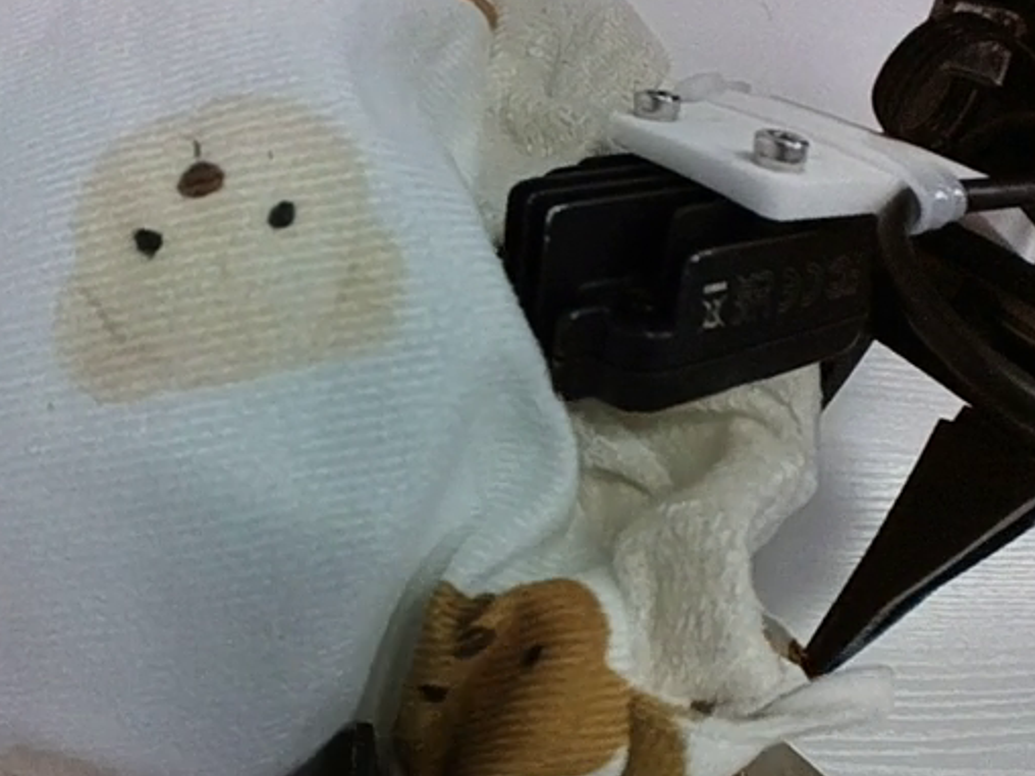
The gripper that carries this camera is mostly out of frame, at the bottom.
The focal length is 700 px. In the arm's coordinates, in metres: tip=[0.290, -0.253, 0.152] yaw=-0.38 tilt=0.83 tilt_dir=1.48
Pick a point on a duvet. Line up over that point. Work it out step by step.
Duvet: pixel (172, 337)
Spot straight below the gripper: (432, 764)
Error right in the picture ≈ -0.011 m
Error up in the picture ≈ 0.047 m
Picture right, in the arm's axes = (cos(yaw), sin(yaw)) = (cos(-0.38), sin(-0.38)) = (0.929, -0.371)
Picture up, in the arm's axes = (-sin(yaw), cos(yaw)) = (0.371, 0.929)
Move = error right × picture right + error up × picture up = -0.011 × (0.929, -0.371) + 0.047 × (0.371, 0.929) = (0.007, 0.048) m
Target = tip + move = (0.290, -0.253) + (0.007, 0.048) = (0.297, -0.205) m
Length of the move = √(0.007² + 0.048²) = 0.049 m
Lined up before the move (within 0.02 m)? 0.049 ≥ 0.02, so no
